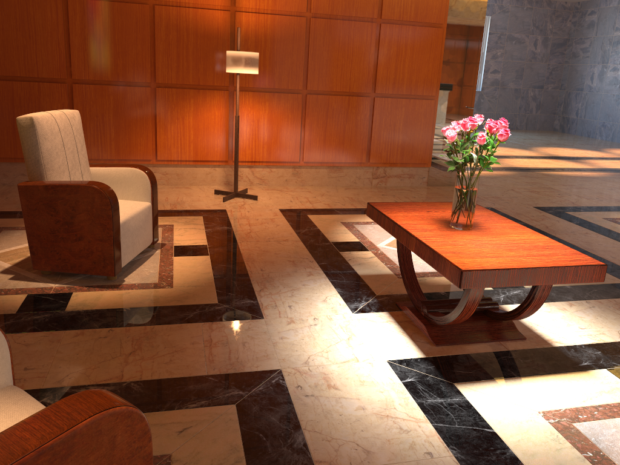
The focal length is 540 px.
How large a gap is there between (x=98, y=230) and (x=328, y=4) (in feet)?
12.3

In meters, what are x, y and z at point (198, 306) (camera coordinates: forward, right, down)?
(2.98, -0.62, 0.53)

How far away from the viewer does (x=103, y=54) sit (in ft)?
17.5

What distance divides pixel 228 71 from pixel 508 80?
11772 mm

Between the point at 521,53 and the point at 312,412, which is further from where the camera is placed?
the point at 521,53

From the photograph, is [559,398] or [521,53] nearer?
[559,398]

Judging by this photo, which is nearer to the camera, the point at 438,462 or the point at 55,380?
the point at 438,462

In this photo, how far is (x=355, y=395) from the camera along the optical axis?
88.2 inches

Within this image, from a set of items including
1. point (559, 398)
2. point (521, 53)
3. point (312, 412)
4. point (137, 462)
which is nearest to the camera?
point (137, 462)

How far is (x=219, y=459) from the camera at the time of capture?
183 centimetres

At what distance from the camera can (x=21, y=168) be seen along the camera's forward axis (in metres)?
5.48

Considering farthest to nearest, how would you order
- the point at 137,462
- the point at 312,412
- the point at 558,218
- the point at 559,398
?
the point at 558,218 → the point at 559,398 → the point at 312,412 → the point at 137,462

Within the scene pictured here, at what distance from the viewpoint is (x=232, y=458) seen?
1.84 m

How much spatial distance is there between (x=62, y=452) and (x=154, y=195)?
2.85 meters

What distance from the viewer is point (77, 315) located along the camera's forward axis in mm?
2802

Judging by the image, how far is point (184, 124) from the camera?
5.69 meters

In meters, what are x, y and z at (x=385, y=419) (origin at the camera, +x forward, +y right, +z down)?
(2.09, 0.29, 0.81)

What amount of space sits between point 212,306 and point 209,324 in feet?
0.72

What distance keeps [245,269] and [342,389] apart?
1.46 meters

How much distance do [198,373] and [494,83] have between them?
46.1 feet

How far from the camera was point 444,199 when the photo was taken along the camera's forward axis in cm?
594

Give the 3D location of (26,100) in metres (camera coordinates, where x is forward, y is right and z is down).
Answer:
(5.28, -2.79, -1.09)

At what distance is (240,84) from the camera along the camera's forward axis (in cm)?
573
